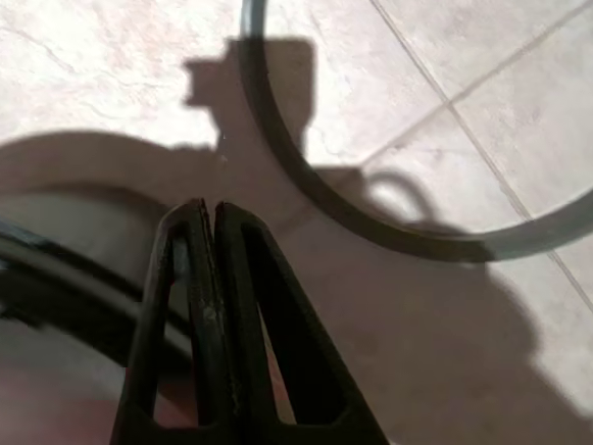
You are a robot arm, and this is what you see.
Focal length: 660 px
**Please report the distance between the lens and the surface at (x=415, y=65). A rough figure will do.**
0.36 m.

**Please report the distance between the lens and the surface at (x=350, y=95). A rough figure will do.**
0.36 m.

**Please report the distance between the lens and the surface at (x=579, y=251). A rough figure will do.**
0.41 m.

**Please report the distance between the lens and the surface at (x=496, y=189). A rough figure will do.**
0.39 m.

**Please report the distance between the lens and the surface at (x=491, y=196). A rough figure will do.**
0.39 m.

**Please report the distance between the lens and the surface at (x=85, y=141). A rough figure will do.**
0.35 m.

